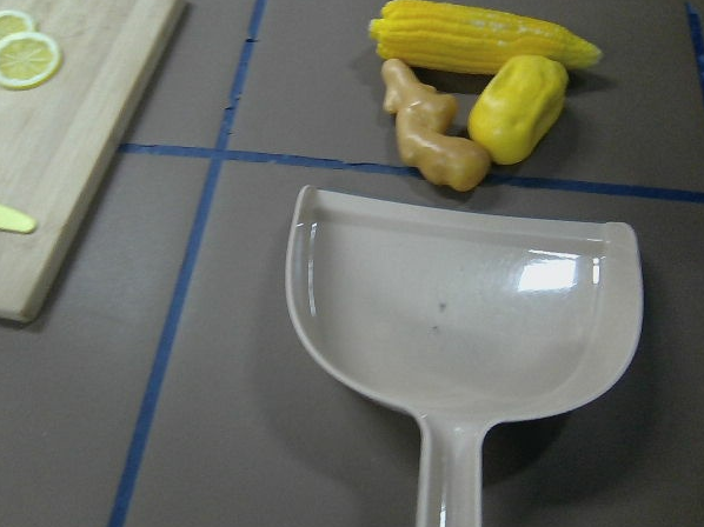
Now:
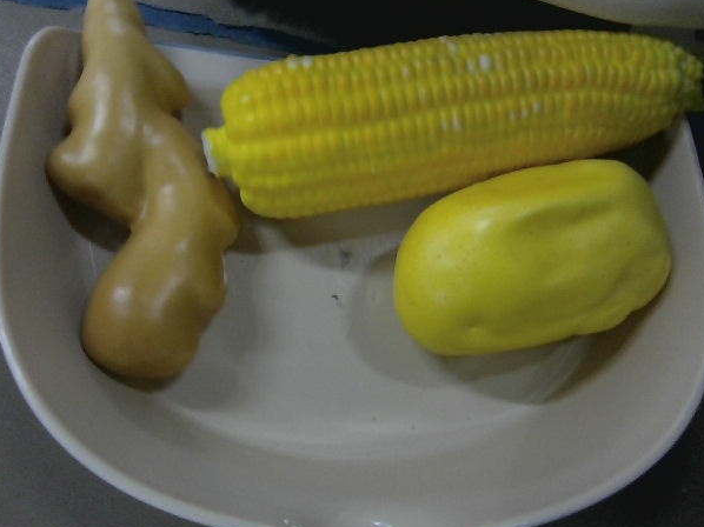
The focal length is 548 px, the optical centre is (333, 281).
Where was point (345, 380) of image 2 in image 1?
[436, 330]
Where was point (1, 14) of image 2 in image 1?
[232, 167]
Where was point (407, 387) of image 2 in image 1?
[471, 332]
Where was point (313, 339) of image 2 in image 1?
[415, 310]
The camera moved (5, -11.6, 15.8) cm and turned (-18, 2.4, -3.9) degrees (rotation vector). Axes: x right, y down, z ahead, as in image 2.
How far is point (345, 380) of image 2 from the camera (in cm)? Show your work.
In image 1: (436, 330)
Lens distortion: small
Without the rotation = (436, 330) rotated by (18, -2.4, 3.9) degrees = (416, 162)
Disparity in y = 162 - 380 = -218 px
Pixels from centre = 162 - 281 = -119 px
Depth = (focal length * move down - pixels from centre * move ahead) / disparity = (548 * (-11.6) - (-119) * 15.8) / (-218) = (-6356.8 - (-1880.2)) / (-218) = -4476.6 / (-218) = 20.5 cm
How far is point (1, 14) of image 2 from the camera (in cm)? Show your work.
In image 1: (232, 167)
Lens distortion: small
Without the rotation = (232, 167) rotated by (18, -2.4, 3.9) degrees = (209, -43)
Disparity in x = 209 - 1 = 208 px
Pixels from centre = 209 - 333 = -124 px
Depth = (focal length * move right - pixels from centre * move ahead) / disparity = (548 * 5 - (-124) * 15.8) / 208 = (2740 - (-1959.2)) / 208 = 4699.2 / 208 = 22.6 cm
